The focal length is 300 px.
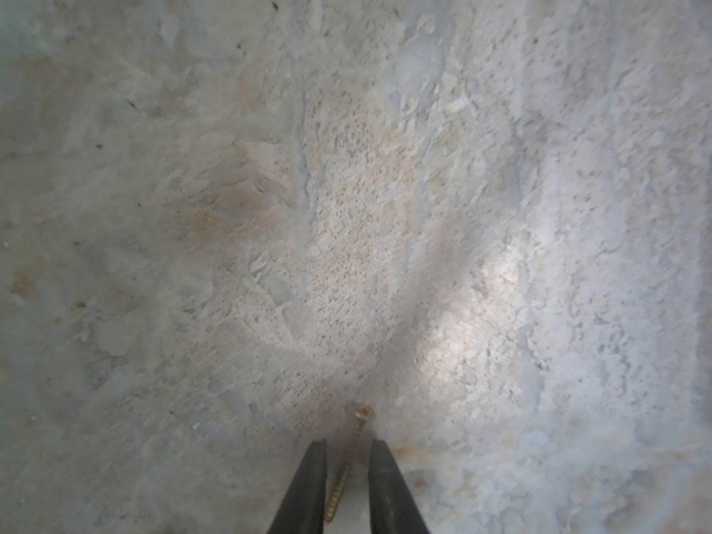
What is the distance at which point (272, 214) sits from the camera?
9.2 centimetres

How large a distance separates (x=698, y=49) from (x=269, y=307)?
0.145 meters

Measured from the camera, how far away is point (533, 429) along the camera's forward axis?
9.7 centimetres

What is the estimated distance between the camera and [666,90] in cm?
9.5

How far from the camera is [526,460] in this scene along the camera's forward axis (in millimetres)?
98

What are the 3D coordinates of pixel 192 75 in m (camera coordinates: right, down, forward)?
(-0.049, -0.053, 0.090)

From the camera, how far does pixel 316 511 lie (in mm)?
61

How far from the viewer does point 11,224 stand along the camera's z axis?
9.0 cm

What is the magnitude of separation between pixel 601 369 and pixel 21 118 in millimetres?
196

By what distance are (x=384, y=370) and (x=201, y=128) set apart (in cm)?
9.0

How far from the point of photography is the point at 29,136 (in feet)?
0.293

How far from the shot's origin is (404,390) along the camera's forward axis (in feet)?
0.312

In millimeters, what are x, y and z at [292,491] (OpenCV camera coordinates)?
(-15, 49, 67)

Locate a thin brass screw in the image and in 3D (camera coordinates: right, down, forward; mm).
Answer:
(348, 463), at (-3, 61, 95)

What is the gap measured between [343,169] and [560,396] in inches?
3.84
